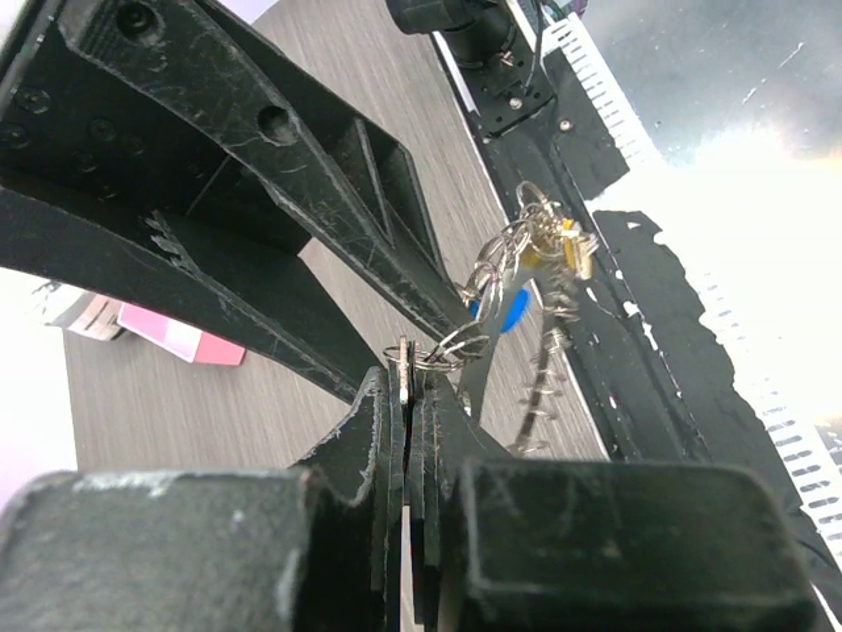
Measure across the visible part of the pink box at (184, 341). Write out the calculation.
Physical size ≈ 16.0 cm
Edge pixels: (120, 314), (239, 364)
Apparent size = sqrt((239 - 120)^2 + (364 - 314)^2) = 129 px
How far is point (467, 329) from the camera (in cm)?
14.6
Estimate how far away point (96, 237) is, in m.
0.126
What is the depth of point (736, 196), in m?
0.398
